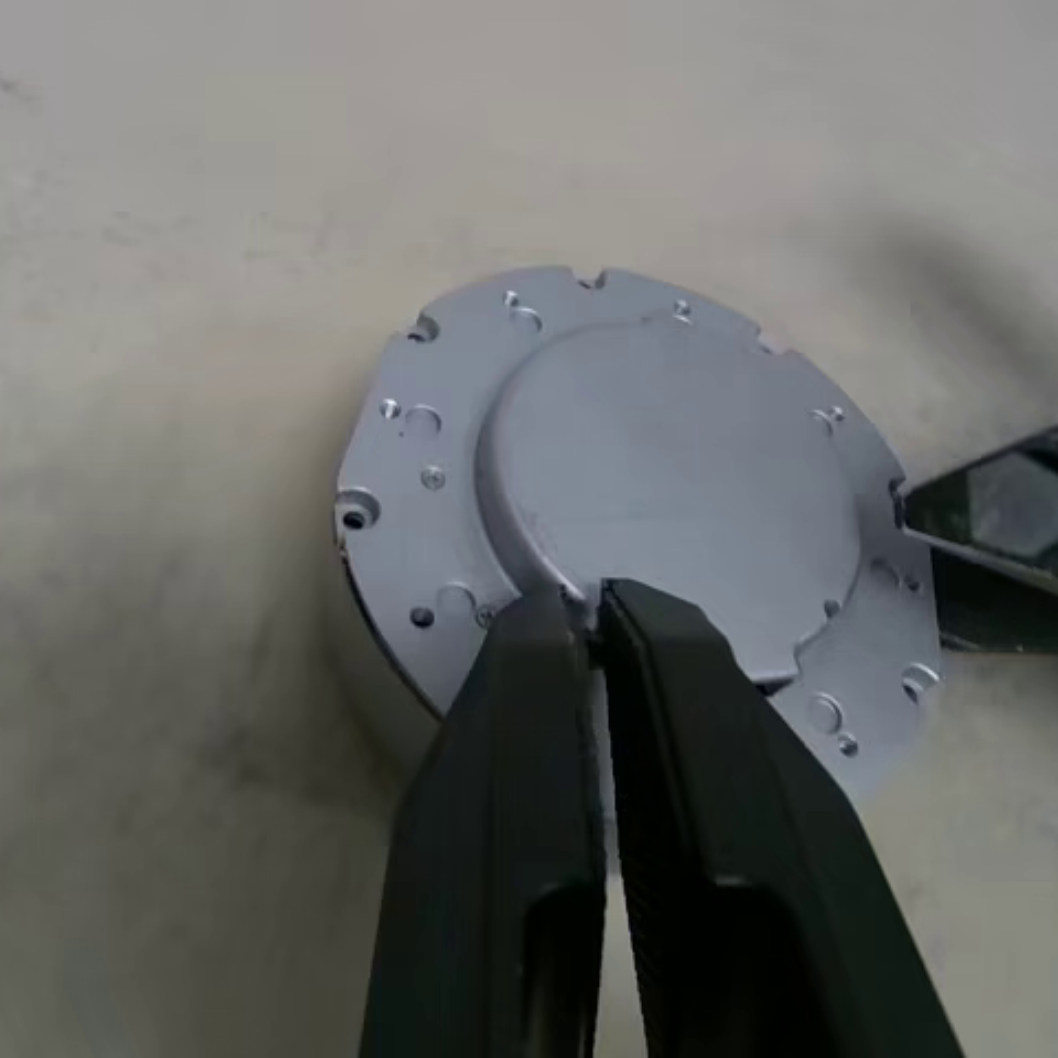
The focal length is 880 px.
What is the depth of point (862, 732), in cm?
10.8
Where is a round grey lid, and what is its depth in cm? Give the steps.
Pixel: (563, 430)
Endpoints: (346, 456), (928, 568)
Apparent size = sqrt((928 - 346)^2 + (568 - 456)^2) = 593 px
Actual size ≈ 8.0 cm
Depth = focal length * actual size / apparent size = 880 * 8.0 / 593 = 11.9 cm
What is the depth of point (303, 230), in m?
0.151
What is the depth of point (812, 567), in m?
0.116
